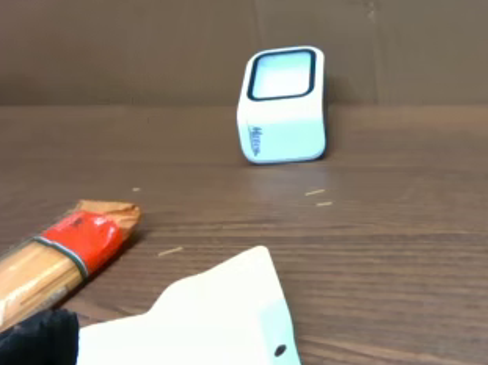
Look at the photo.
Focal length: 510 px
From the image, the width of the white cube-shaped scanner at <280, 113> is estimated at 3 inches.
